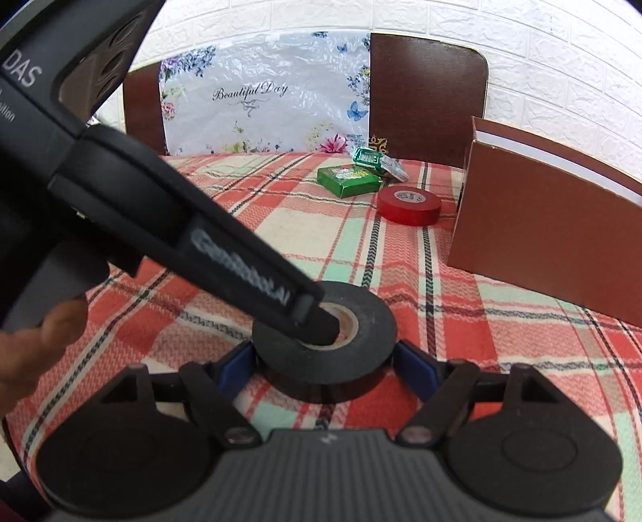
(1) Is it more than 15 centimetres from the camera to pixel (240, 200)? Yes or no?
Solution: Yes.
